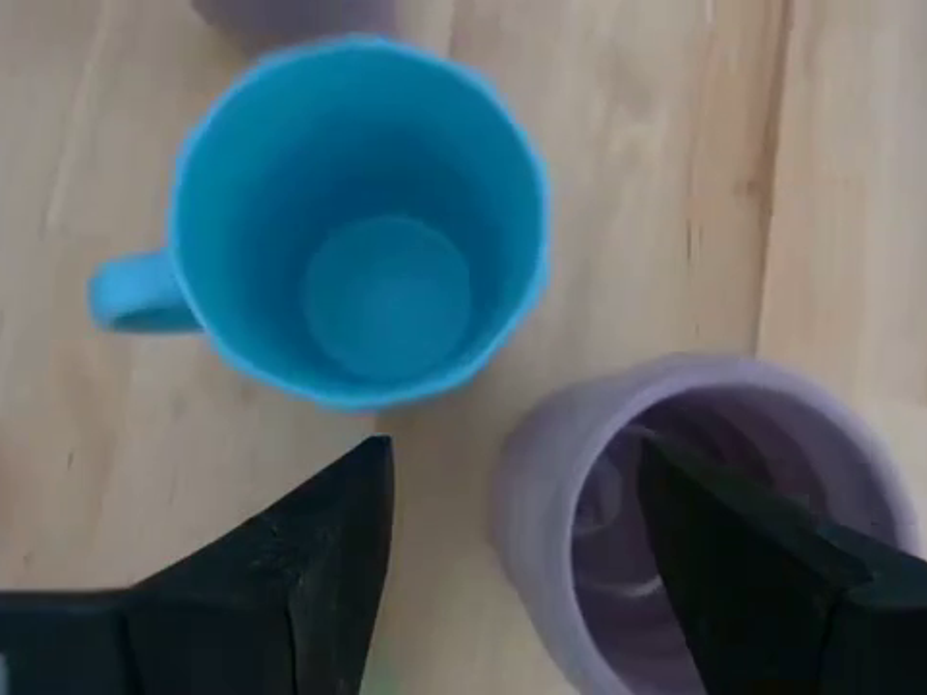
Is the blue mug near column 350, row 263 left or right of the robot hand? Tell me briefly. left
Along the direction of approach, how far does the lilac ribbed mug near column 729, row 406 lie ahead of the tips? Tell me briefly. 4.2cm in the pointing direction.
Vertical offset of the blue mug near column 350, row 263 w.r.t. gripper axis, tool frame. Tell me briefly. Target offset 0.3cm up.
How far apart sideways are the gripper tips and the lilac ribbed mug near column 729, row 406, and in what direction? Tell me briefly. Something like 5.4cm right.
